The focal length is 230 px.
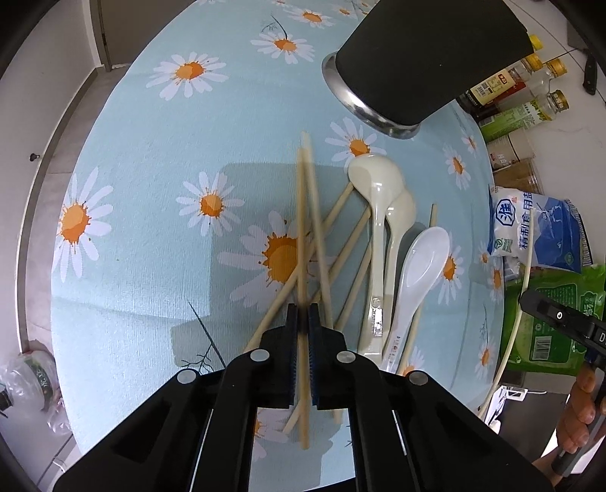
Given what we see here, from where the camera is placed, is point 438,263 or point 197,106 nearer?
point 197,106

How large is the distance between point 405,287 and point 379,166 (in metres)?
0.09

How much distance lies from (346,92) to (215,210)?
0.480 feet

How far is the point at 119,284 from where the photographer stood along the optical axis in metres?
0.10

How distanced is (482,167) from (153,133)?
39.5 centimetres

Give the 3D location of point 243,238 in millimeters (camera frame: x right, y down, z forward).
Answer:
(-33, -8, 125)

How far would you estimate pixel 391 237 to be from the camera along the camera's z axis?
15.4 cm

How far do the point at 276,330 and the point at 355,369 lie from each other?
4.1 cm

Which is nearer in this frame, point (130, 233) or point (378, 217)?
point (130, 233)

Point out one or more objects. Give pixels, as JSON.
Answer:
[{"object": "black holder", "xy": [428, 56]}]

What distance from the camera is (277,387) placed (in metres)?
0.07

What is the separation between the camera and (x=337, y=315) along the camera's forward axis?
14.1cm

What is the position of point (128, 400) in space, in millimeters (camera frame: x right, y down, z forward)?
(-102, 85, 86)

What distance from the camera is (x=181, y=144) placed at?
116 millimetres

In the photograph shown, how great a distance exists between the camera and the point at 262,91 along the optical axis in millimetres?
141

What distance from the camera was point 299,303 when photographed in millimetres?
130

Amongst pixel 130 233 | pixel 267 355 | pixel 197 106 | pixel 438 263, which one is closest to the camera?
pixel 267 355

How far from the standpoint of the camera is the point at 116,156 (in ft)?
0.33
